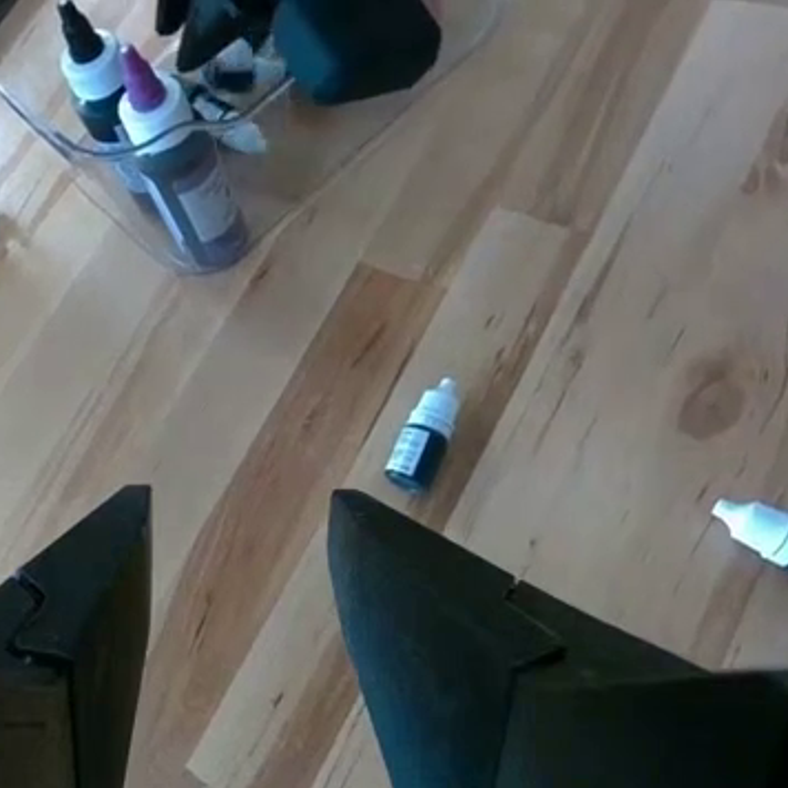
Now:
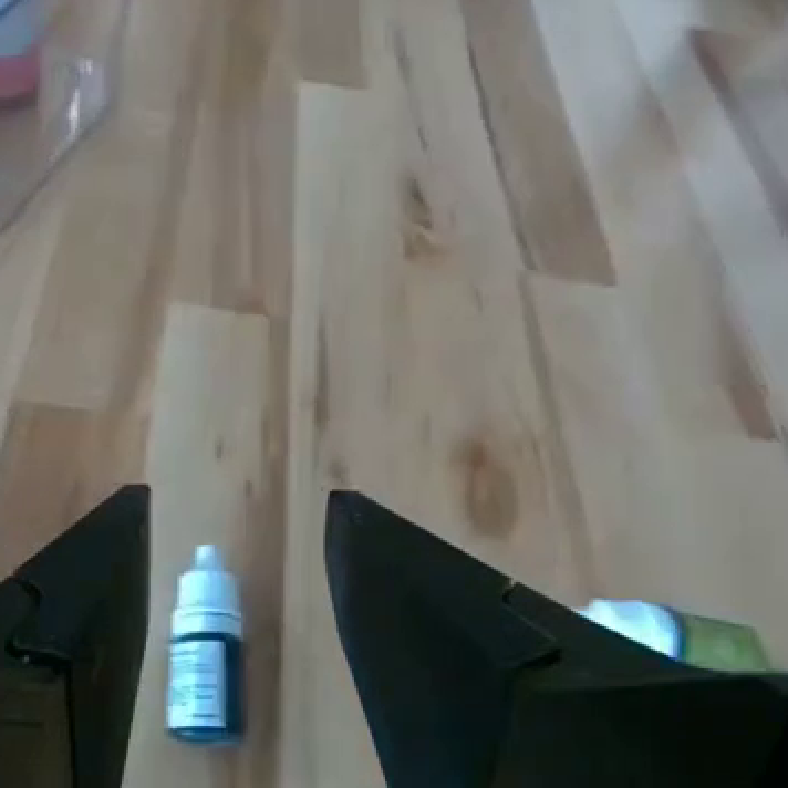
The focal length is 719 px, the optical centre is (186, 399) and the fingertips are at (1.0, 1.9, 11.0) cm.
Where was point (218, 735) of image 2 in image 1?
[413, 484]
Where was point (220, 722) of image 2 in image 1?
[411, 473]
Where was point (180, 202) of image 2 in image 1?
[534, 123]
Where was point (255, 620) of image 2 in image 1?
[468, 434]
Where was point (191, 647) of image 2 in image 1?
[413, 431]
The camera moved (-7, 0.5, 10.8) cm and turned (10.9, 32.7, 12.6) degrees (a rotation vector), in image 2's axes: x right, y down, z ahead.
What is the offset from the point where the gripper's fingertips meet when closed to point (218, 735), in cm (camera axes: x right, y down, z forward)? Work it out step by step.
In image 1: (413, 484)
Lens distortion: small
Corrected for the turn = (413, 484) rotated by (-10.9, -32.7, -12.6) degrees = (23, 620)
Parallax in x = 23 − 218 = -195 px
Pixels from centre = 23 − 186 = -163 px
Depth = (focal length × move right − pixels from centre × move ahead) / parallax = (719 × (-7) − (-163) × 10.8) / (-195) = (-5033 − (-1760.4)) / (-195) = -3272.6 / (-195) = 16.8 cm
Right of the camera = (x − centre x) × depth / focal length = (218 − 186) × 16.8 / 719 = 0.7 cm
Down from the camera = (y − centre y) × depth / focal length = (735 − 399) × 16.8 / 719 = 7.9 cm
From the fingertips = (right, down, depth) − fingertips = (0.7, 7.9, 16.8) − (1.0, 1.9, 11.0) = (-0.3, 6.0, 5.8) cm
Between the fingers? no
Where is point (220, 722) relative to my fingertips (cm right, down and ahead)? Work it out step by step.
In image 1: (411, 473)
Lens distortion: small
Corrected for the turn = (411, 473) rotated by (-10.9, -32.7, -12.6) degrees = (19, 610)
Parallax in x = 19 − 220 = -201 px
Pixels from centre = 19 − 186 = -167 px
Depth = (focal length × move right − pixels from centre × move ahead) / parallax = (719 × (-7) − (-167) × 10.8) / (-201) = (-5033 − (-1803.6)) / (-201) = -3229.4 / (-201) = 16.1 cm
Right of the camera = (x − centre x) × depth / focal length = (220 − 186) × 16.1 / 719 = 0.8 cm
Down from the camera = (y − centre y) × depth / focal length = (722 − 399) × 16.1 / 719 = 7.2 cm
From the fingertips = (right, down, depth) − fingertips = (0.8, 7.2, 16.1) − (1.0, 1.9, 11.0) = (-0.2, 5.3, 5.1) cm
Between the fingers? no
